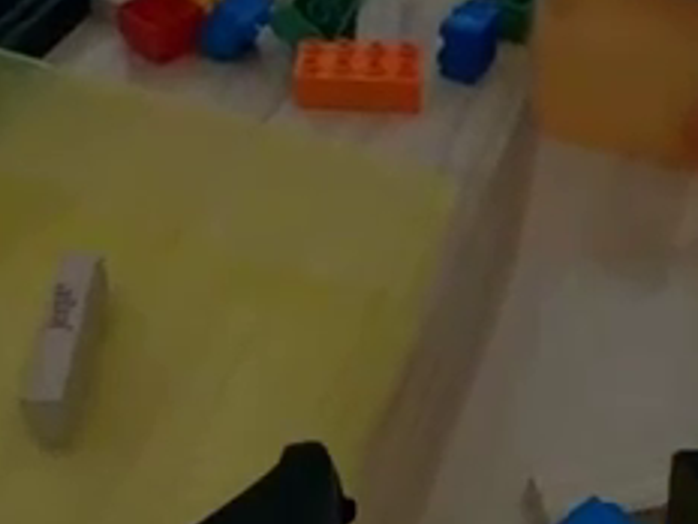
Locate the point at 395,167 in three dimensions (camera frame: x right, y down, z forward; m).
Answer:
(0.019, -0.035, 0.373)

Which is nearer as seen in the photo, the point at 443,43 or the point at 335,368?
the point at 335,368

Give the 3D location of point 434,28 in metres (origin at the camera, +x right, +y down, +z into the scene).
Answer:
(0.050, -0.133, 0.565)

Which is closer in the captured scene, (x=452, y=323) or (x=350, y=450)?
(x=350, y=450)

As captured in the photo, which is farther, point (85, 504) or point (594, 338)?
point (594, 338)

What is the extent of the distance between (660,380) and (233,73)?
27.7cm

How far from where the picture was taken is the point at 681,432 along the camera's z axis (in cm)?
36.6

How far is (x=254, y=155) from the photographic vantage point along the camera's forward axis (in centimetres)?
39.8

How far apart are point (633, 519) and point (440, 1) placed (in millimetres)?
356

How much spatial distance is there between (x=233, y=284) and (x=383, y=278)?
0.064 meters

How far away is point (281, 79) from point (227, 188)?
12.5 cm

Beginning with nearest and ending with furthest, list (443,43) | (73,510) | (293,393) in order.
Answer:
(73,510) → (293,393) → (443,43)

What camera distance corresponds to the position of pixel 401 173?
0.373m

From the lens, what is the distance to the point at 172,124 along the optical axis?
0.406 meters

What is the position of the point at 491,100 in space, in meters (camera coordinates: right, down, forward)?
(0.076, -0.084, 0.516)

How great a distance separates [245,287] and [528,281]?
0.401 ft

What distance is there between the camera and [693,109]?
0.455m

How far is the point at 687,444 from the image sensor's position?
0.361 meters

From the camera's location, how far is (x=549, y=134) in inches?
19.47

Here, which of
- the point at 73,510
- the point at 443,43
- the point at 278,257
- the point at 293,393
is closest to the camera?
the point at 73,510

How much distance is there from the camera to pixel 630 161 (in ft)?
1.583

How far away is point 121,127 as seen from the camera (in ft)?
1.376

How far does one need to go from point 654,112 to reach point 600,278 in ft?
0.314
